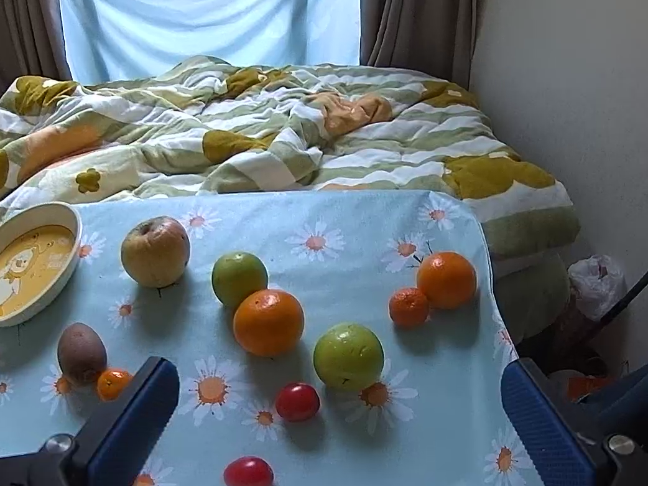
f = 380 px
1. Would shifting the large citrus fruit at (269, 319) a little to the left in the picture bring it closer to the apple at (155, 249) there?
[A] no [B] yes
B
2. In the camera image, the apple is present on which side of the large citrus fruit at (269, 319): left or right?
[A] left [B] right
A
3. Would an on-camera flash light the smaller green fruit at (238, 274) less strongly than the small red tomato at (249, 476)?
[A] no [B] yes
B
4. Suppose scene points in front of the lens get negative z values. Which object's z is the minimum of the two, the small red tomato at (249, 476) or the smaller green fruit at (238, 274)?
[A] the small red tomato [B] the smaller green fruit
B
